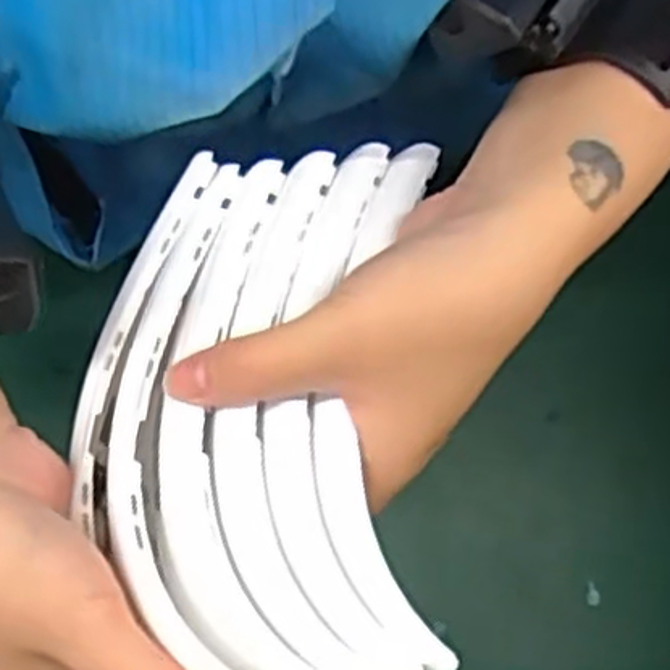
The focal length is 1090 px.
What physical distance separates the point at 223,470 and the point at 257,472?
0.40 inches

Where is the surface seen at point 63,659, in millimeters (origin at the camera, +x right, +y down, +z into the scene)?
(-73, 88, 295)

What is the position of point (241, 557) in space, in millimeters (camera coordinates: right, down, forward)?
(-27, 65, 321)

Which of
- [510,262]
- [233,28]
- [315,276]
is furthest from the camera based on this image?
[315,276]

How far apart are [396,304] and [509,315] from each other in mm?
35

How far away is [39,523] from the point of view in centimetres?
29.6

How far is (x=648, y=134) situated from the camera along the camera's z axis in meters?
0.338

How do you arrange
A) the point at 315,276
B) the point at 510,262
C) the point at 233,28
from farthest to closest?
the point at 315,276 → the point at 510,262 → the point at 233,28

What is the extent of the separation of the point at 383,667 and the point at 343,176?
0.533ft

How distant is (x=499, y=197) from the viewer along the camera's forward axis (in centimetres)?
32.4

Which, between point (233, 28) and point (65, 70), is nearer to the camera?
point (233, 28)

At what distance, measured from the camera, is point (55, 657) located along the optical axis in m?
0.295

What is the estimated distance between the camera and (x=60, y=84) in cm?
35.3

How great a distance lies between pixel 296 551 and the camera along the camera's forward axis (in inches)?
12.65

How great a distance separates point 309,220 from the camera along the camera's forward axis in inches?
14.43

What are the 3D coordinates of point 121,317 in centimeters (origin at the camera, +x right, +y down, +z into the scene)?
(-7.1, -0.6, 36.0)

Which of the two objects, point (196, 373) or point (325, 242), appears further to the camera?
point (325, 242)

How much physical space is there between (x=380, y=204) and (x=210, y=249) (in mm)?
61

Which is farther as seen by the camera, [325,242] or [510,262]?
[325,242]

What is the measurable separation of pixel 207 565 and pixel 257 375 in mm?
58

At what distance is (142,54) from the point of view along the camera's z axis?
0.318 m

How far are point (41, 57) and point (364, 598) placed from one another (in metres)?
0.197

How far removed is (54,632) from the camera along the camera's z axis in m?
0.294
